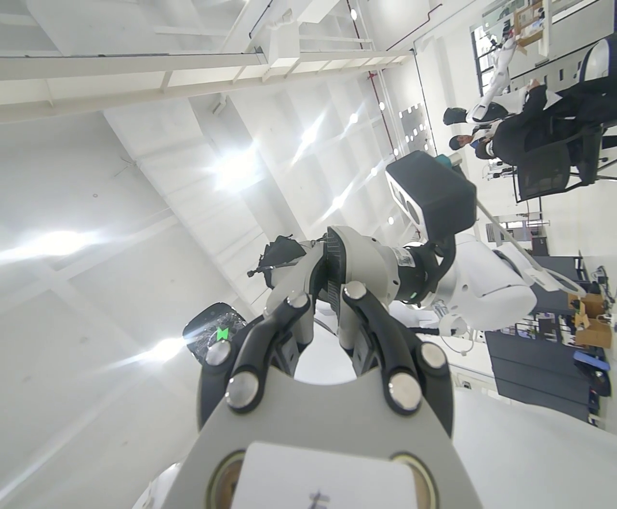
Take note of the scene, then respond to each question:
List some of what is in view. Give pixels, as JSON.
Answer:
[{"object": "zip tie", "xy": [270, 267]}]

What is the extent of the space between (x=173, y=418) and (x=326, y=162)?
6550 mm

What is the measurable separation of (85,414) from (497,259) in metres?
5.753

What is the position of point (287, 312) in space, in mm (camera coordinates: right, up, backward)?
(-15, -28, -82)

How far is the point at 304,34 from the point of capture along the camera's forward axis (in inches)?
196.46

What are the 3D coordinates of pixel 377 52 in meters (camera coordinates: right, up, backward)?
(1.429, 5.234, -6.059)

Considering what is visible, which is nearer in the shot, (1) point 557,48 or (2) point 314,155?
(1) point 557,48

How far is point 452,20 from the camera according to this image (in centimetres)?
516.7

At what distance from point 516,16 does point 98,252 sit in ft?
20.506

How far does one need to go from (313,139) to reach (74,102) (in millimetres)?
4448

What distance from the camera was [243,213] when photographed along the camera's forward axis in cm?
530.3

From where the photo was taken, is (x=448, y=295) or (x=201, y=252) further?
(x=201, y=252)

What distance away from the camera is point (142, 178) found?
420.8 cm

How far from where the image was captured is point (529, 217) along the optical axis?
602.6 cm

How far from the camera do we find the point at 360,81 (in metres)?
6.922

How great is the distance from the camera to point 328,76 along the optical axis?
19.953ft

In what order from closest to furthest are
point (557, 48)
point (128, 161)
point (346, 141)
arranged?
point (557, 48) < point (128, 161) < point (346, 141)

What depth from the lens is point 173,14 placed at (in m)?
3.455
